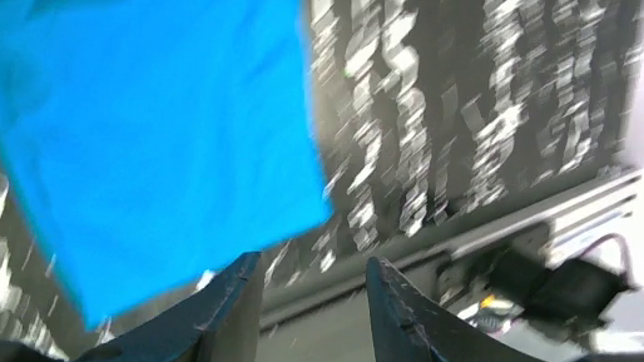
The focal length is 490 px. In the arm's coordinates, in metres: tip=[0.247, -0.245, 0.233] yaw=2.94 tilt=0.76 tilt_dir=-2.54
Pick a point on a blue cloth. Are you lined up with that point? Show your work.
Blue cloth: at (125, 31)
Going straight down, the gripper lands at: (143, 140)
Gap right in the image ≈ -0.003 m
Gap up in the image ≈ 0.065 m
Image right, in the arm's axes = (cos(yaw), sin(yaw)) = (cos(2.94), sin(2.94)) = (-0.980, 0.200)
Image up, in the arm's axes = (-sin(yaw), cos(yaw)) = (-0.200, -0.980)
Move = gap right · image right + gap up · image up = -0.003 · (-0.980, 0.200) + 0.065 · (-0.200, -0.980) = (-0.010, -0.064) m
Target = tip + move = (0.247, -0.245) + (-0.010, -0.064) = (0.237, -0.309) m
Distance to move = √((-0.010)² + (-0.064)²) = 0.065 m
Lined up (within 0.02 m)? 0.065 ≥ 0.02, so no
